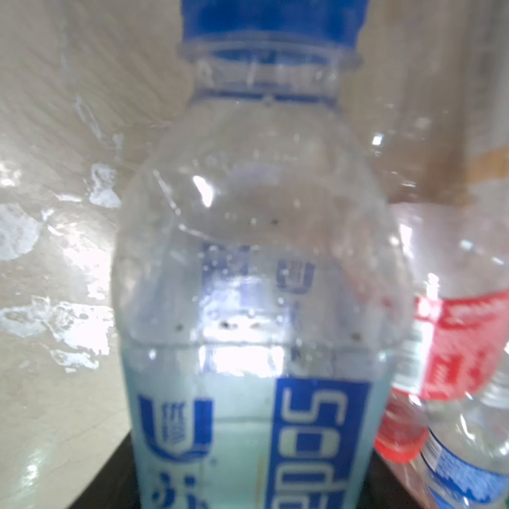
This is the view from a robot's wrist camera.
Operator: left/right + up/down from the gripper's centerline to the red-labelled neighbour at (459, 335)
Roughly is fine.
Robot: 0.07 m right; 0.03 m up.
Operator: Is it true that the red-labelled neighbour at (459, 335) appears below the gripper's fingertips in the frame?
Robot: No.
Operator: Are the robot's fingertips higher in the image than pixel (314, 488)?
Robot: Yes.
